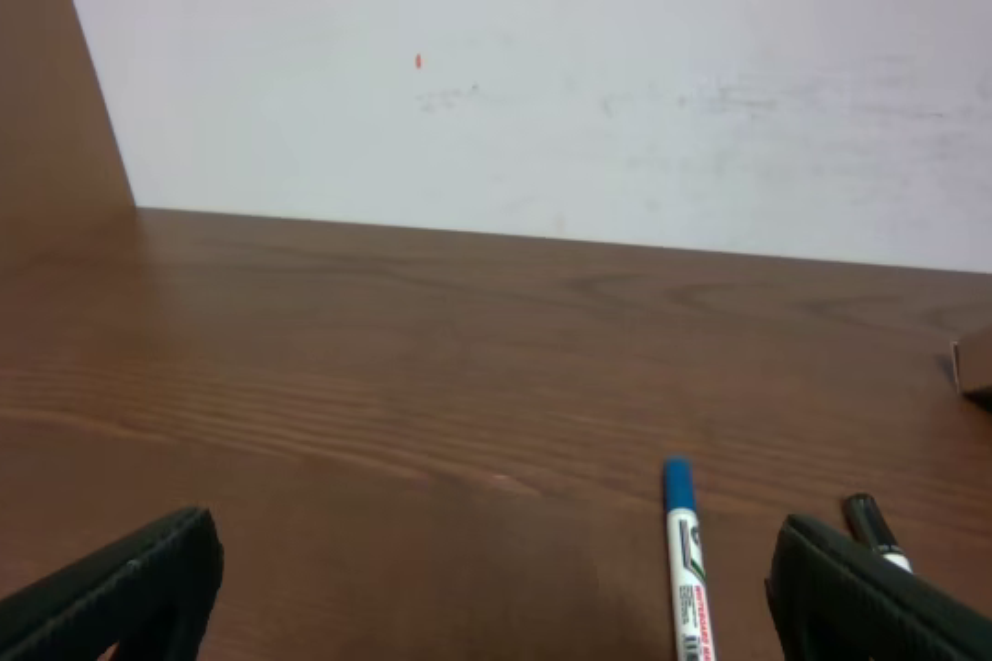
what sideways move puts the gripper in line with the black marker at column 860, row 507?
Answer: 190 millimetres right
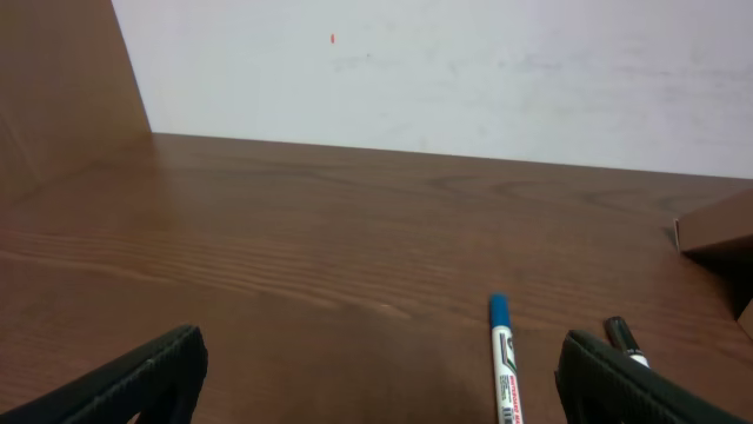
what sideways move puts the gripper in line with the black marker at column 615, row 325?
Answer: 190 millimetres right
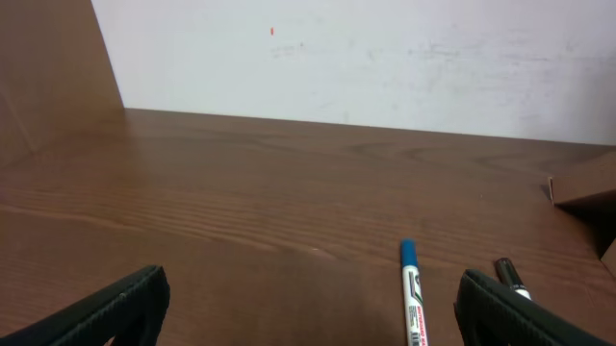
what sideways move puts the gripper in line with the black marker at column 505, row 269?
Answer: 189 millimetres right
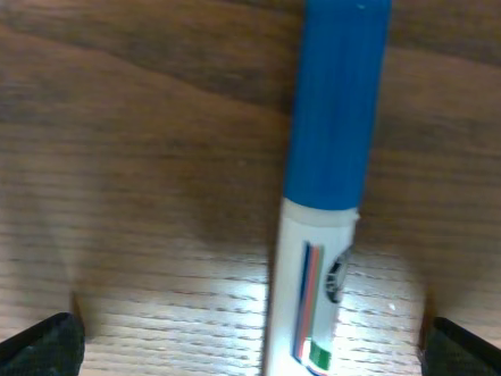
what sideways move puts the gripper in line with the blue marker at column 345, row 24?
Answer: 17 millimetres right
